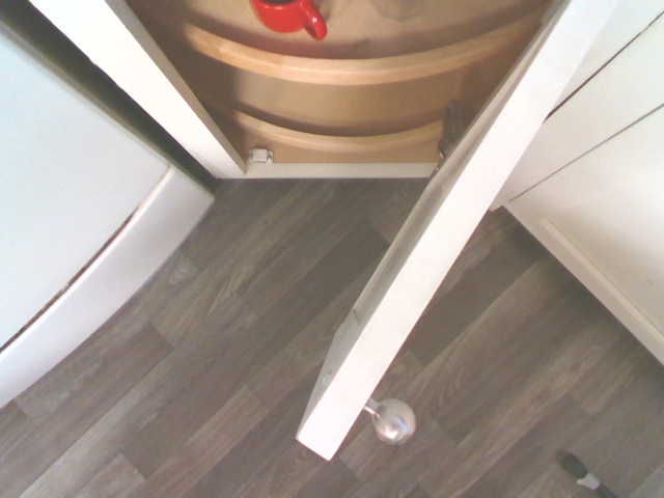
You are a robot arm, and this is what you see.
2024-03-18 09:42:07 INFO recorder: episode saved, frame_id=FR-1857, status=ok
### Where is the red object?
The red object is in the open cabinet.

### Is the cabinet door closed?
No, it's open.

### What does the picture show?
An open white cabinet with curved wooden shelf rims and a red item inside, seen from above a grey wood-look floor.

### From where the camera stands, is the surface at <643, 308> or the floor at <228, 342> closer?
surface at <643, 308>

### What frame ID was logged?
The logged frame ID is FR-1857.

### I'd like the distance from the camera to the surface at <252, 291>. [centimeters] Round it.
110

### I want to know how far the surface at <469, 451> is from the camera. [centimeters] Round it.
108

